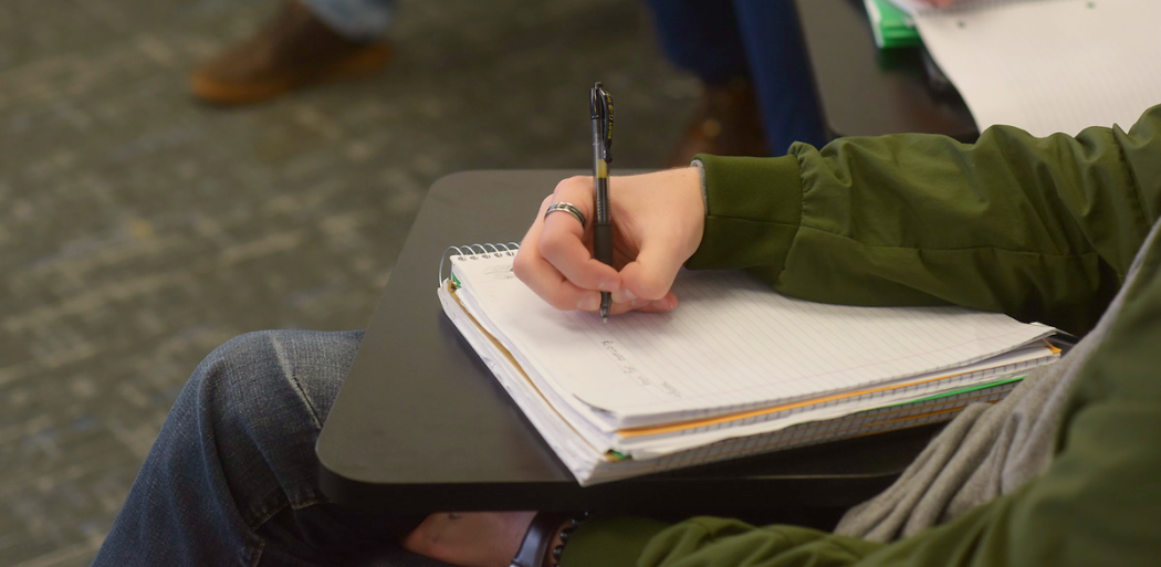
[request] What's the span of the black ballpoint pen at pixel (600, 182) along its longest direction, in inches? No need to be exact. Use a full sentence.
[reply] The actual length of the black ballpoint pen at pixel (600, 182) is close to 5 in.
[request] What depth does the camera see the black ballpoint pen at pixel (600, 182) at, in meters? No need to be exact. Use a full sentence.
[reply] The distance between the lens and the black ballpoint pen at pixel (600, 182) is 0.86 m.
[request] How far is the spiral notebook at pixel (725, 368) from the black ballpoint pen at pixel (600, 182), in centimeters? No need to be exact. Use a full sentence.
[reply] The straight-line distance between the spiral notebook at pixel (725, 368) and the black ballpoint pen at pixel (600, 182) is 13 cm.
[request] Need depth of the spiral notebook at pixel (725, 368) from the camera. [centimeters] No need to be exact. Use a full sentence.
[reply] The z-distance from the camera to the spiral notebook at pixel (725, 368) is 80 cm.
